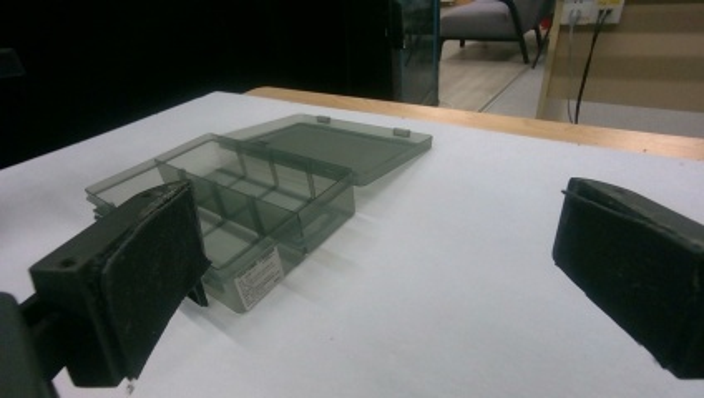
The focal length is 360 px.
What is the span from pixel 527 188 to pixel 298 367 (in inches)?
9.25

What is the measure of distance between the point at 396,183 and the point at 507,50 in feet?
12.27

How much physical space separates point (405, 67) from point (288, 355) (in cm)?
165.2

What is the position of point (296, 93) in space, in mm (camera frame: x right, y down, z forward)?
(-104, -199, 683)

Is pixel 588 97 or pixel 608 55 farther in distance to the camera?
pixel 588 97

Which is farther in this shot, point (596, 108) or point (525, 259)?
point (596, 108)

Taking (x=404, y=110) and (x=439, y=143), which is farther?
(x=404, y=110)

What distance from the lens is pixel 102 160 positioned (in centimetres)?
47.0

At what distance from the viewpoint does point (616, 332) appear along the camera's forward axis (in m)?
0.19

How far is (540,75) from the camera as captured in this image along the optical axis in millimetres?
2702

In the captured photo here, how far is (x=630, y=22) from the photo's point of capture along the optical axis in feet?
3.73

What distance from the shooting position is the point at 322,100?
0.62 meters

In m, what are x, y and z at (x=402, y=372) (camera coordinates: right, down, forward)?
(0.026, 0.090, 0.185)

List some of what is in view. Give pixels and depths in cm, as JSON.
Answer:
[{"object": "box", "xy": [249, 199], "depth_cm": 27.3}]

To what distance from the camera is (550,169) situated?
12.83 inches

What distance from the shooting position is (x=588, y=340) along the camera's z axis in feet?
0.61

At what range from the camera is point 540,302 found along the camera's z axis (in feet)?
0.69

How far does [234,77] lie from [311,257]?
761 millimetres
